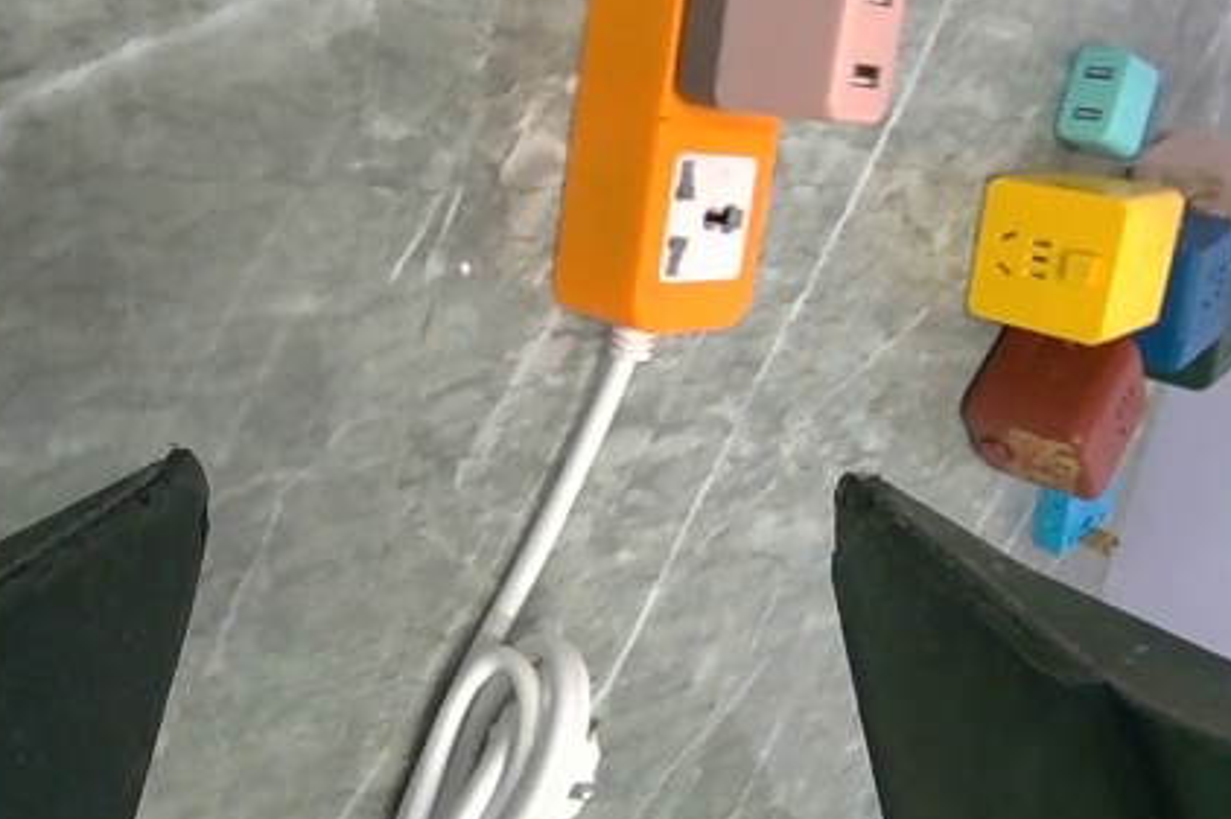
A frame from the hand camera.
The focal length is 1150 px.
- the blue cube socket at (1112, 88) grip opening (m): 0.040
- estimated depth of the blue cube socket at (1112, 88) (m): 0.489
